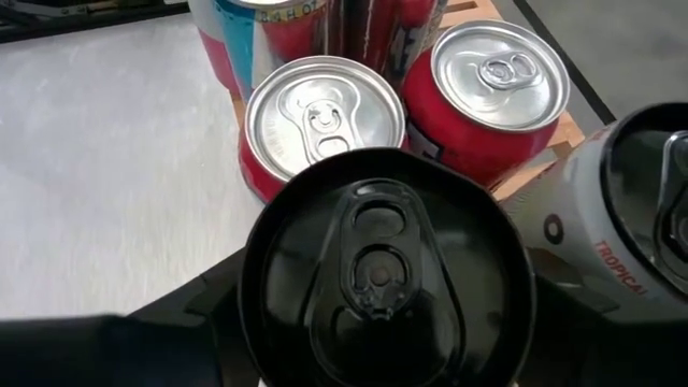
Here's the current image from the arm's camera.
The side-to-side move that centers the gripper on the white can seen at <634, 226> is 5.7 cm to the right.
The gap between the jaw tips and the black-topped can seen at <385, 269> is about 3.7 cm.
